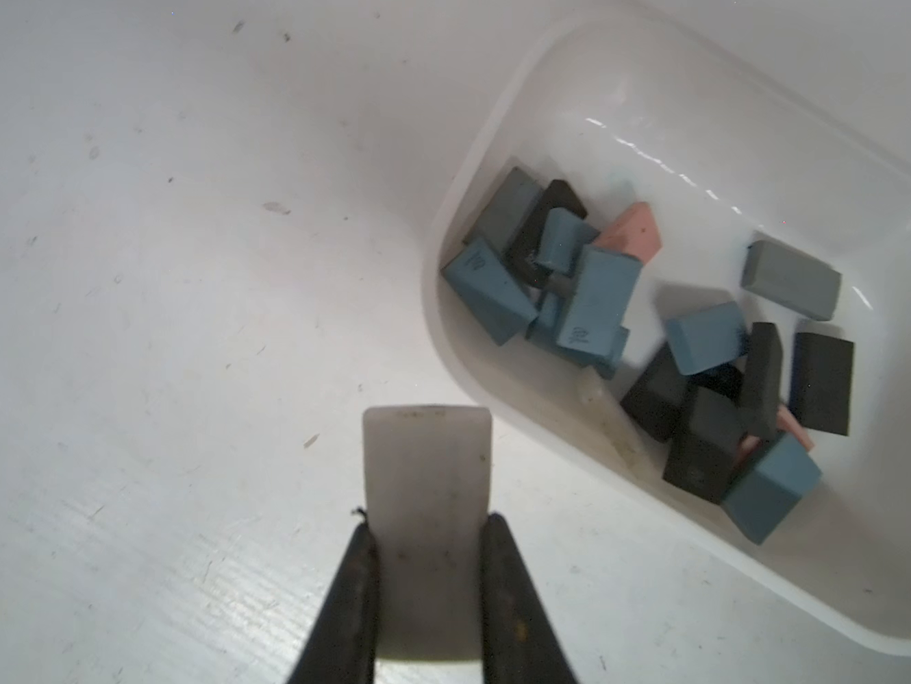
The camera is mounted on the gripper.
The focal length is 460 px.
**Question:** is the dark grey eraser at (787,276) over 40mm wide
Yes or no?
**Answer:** No.

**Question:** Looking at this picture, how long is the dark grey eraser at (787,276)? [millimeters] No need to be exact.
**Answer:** Around 49mm.

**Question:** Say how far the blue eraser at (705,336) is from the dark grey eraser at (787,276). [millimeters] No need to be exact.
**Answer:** Around 60mm.

